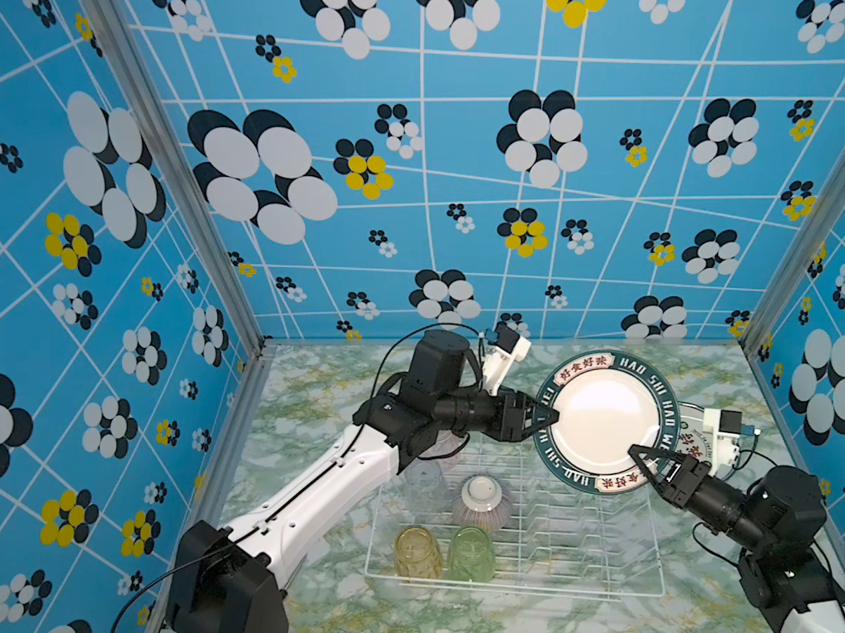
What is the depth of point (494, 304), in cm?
119.5
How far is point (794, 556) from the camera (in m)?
0.61
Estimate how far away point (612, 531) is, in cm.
92.5
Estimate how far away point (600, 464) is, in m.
0.72
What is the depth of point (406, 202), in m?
1.00
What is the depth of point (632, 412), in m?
0.72
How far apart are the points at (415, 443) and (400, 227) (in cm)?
60.9
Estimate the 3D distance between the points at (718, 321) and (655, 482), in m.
0.68
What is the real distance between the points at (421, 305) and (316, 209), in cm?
30.7
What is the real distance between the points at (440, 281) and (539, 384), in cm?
52.1
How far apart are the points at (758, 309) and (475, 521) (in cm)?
81.9
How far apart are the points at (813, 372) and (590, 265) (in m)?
0.50
